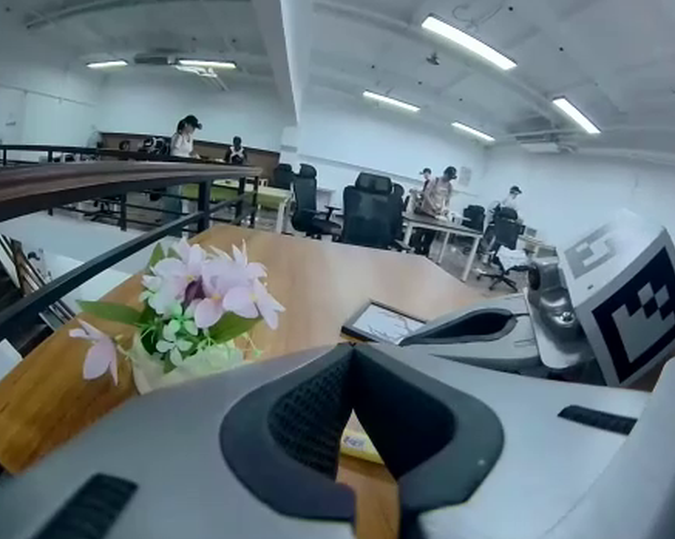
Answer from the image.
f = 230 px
Question: How much further away from here is the spot at x=373, y=79 than the spot at x=493, y=258?
Answer: 2.4 ft

Question: which one closer to camera, the spot at x=325, y=201 or the spot at x=164, y=383?
Answer: the spot at x=164, y=383

Question: Tell me how far into the scene the spot at x=434, y=33 sits, measured from the camera.
Answer: 7.0 ft

Question: Depth of the spot at x=246, y=91 from the viewer?
Answer: 14.4 ft

Question: camera to the spot at x=301, y=172 distance pls
Answer: 9.3 ft

Question: Tell me the distance between the spot at x=493, y=258 and the spot at x=373, y=79.
Answer: 14.2 ft

